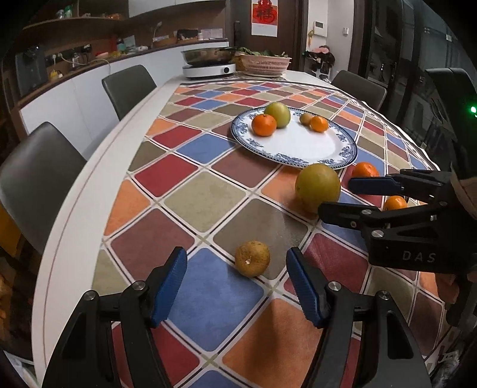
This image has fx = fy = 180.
[request] How wide is the small yellow-brown fruit at <252, 258> where the fingers would close on it?
[reply] 2.7 cm
[request] The checked tablecloth at <206, 193> — depth?
[reply] 20.1 cm
[request] Estimate the distance that separates the small yellow-brown fruit at <252, 258> and the checked tablecloth at <206, 193>.
[reply] 10.0 cm
[request] What depth does the camera see the small yellow-brown fruit at <252, 258> at?
[reply] 12.7 cm
